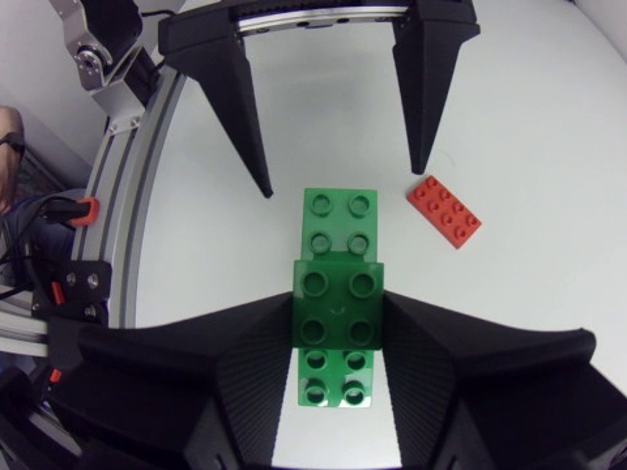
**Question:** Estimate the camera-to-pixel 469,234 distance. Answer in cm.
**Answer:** 22.3 centimetres

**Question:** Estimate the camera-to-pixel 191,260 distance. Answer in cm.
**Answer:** 26.2 centimetres

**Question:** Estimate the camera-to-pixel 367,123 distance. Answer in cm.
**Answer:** 28.3 centimetres

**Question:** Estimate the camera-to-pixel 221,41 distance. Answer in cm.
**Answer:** 10.1 centimetres

